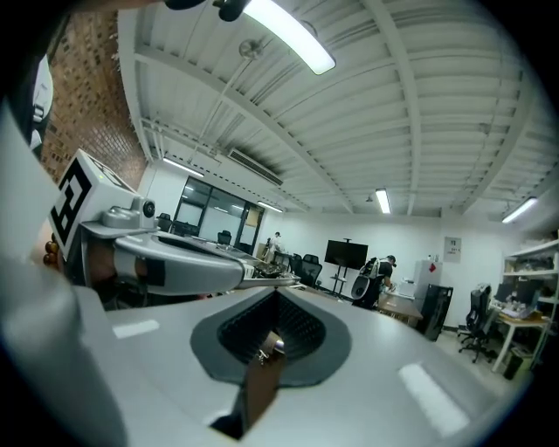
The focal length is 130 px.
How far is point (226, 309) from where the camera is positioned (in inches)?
2.58

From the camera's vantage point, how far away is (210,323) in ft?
0.17

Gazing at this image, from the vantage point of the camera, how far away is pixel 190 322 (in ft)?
0.16

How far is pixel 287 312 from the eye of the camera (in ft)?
0.29

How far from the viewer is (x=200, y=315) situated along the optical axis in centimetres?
5.5

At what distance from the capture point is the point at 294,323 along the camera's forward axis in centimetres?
8.0
